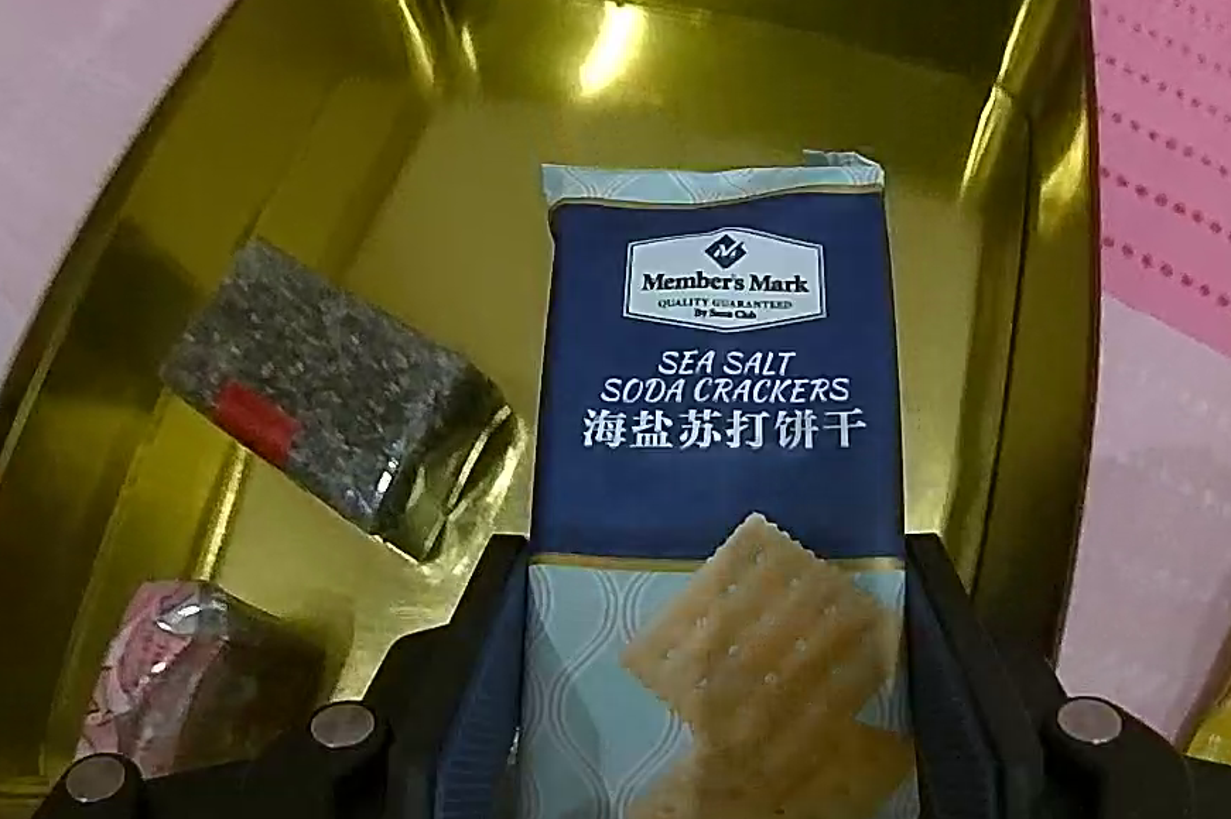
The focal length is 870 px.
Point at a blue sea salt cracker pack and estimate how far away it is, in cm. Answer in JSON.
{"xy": [713, 658], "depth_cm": 10.4}
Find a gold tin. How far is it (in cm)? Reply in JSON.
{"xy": [461, 21], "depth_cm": 21.5}
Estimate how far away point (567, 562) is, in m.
0.110
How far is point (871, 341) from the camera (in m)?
0.122
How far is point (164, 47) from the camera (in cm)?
22.2
